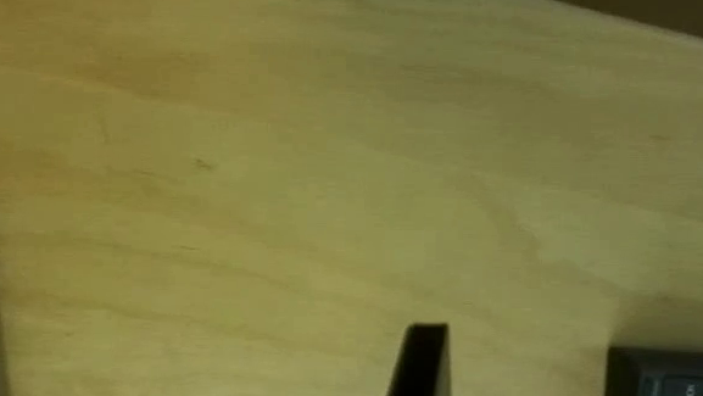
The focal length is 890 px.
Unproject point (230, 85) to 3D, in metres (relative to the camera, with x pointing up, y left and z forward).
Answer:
(0.037, 0.039, 0.317)

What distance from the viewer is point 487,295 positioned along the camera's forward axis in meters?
0.32

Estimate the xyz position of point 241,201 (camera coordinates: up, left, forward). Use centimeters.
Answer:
(-0.2, 3.7, 32.7)

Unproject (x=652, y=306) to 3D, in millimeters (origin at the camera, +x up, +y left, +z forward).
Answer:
(-40, -110, 314)

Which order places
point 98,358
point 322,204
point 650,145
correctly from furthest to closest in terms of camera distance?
1. point 98,358
2. point 322,204
3. point 650,145

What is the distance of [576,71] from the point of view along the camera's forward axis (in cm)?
29.8

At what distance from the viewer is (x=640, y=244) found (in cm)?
30.9

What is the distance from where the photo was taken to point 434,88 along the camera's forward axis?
0.31 metres

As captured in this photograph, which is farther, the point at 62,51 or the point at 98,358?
the point at 98,358

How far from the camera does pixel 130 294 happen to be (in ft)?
1.12

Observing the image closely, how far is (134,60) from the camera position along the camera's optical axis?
32.0 cm

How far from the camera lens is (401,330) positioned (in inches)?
13.02

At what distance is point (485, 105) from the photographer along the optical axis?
12.02 inches

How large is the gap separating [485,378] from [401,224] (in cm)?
6.7

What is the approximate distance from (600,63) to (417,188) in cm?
7.6

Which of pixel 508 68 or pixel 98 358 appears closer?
pixel 508 68

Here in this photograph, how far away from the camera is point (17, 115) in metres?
0.33

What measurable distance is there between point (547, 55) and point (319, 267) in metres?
0.11

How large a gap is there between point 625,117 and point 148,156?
0.541ft

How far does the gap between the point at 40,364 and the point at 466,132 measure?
0.18m

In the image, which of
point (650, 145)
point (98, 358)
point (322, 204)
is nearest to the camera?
point (650, 145)

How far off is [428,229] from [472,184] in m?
0.02

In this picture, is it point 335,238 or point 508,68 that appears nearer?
point 508,68
